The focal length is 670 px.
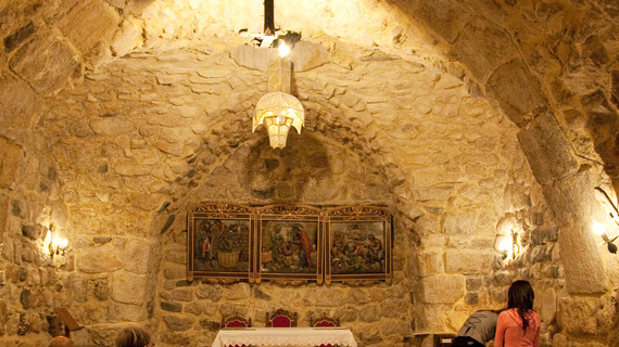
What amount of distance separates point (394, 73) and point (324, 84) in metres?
0.76

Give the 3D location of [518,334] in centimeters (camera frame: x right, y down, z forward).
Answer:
(146, 113, 468)

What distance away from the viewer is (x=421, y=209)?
300 inches

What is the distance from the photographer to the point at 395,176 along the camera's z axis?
7.68m

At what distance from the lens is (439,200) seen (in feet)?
24.9

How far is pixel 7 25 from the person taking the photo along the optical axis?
11.7 ft

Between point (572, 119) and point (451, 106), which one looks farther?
point (451, 106)

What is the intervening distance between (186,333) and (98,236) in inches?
68.6

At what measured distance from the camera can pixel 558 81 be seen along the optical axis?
3.56m

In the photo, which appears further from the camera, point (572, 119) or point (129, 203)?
point (129, 203)

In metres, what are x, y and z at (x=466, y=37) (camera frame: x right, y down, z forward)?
(0.93, -0.80, 4.00)

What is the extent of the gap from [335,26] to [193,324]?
4.12 metres

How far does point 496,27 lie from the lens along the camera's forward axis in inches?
150

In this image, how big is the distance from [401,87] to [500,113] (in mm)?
1062

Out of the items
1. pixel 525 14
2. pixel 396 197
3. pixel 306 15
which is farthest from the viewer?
pixel 396 197

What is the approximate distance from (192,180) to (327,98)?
191cm

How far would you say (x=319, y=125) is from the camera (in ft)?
26.3

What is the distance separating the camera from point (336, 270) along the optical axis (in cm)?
840

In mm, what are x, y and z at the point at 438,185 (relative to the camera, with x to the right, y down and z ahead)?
(1453, 143, 7583)

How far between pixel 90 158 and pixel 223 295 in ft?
7.84

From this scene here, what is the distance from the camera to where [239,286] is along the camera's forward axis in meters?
8.30

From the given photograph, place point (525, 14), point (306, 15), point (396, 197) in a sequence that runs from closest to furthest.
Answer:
1. point (525, 14)
2. point (306, 15)
3. point (396, 197)

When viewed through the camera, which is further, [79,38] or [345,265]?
[345,265]
